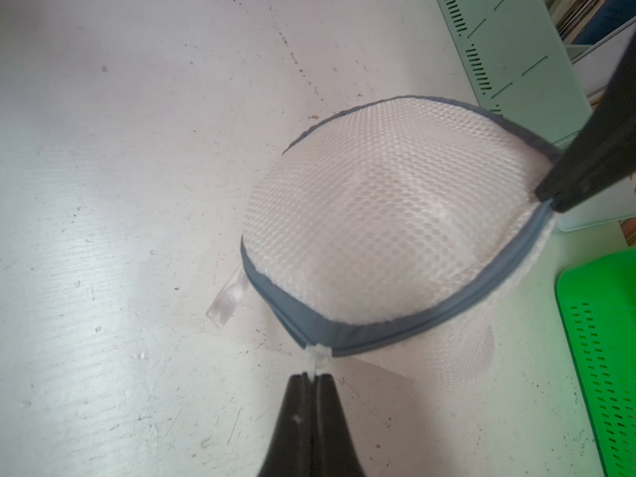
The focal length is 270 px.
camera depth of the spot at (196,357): 178 mm.
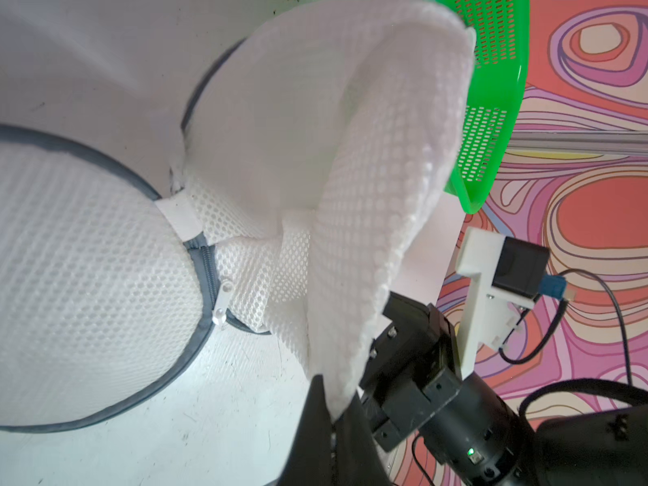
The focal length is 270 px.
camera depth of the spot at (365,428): 70 mm.
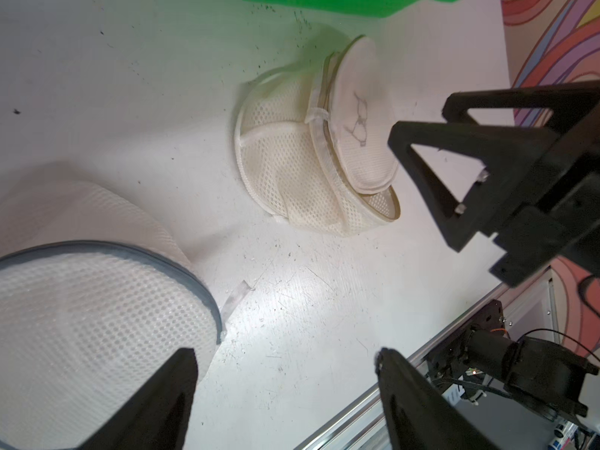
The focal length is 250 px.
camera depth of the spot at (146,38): 216 mm.
